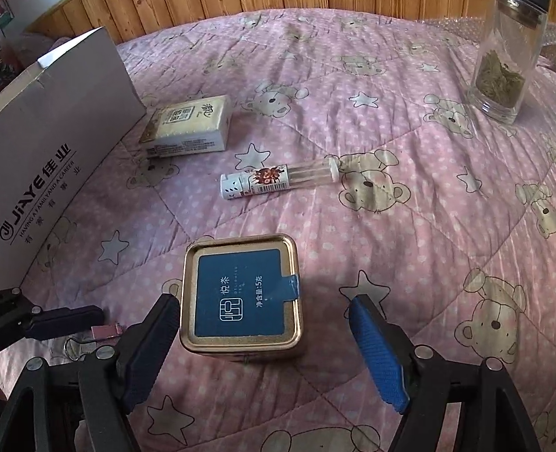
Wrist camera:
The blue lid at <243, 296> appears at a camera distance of 10.1 centimeters.
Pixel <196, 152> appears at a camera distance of 21.2 centimeters.
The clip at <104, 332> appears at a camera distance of 13.7 centimeters.
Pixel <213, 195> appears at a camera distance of 19.0 centimeters.
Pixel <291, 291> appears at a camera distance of 9.9 centimeters.
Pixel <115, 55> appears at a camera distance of 19.5 centimeters.
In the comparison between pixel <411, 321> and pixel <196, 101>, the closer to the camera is pixel <411, 321>.
